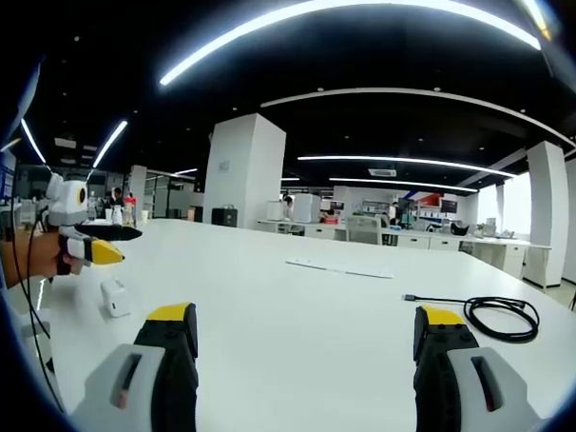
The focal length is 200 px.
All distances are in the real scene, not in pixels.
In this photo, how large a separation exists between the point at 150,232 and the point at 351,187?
5.318 m

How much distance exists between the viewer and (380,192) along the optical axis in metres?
5.209

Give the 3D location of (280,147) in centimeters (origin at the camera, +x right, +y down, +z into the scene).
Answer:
(-16.4, -144.3, 403.5)

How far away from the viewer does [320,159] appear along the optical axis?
5.378 metres

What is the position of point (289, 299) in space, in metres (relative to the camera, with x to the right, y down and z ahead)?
(0.001, 0.139, 0.315)

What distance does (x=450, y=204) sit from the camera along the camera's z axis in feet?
13.785

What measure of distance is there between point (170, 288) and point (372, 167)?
5.513 metres

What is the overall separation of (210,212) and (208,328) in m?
3.722

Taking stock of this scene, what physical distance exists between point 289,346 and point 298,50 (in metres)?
2.685

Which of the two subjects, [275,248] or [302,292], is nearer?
[302,292]

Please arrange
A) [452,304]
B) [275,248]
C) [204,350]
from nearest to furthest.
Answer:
[204,350]
[452,304]
[275,248]

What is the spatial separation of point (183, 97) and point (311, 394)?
3.902 metres

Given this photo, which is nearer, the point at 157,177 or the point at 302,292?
the point at 302,292

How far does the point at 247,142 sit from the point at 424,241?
3134 mm

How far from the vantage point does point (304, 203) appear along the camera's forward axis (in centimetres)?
276.4

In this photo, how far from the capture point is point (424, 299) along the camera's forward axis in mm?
288

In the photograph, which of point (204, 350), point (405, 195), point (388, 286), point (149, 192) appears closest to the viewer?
point (204, 350)

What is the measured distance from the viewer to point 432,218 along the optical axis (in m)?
4.795

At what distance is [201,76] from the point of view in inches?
88.12

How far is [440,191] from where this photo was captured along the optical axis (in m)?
4.746

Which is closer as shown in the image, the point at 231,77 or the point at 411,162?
the point at 231,77

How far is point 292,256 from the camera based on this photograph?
2.150 ft

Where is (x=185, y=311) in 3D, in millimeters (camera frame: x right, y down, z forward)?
(-53, 48, 85)
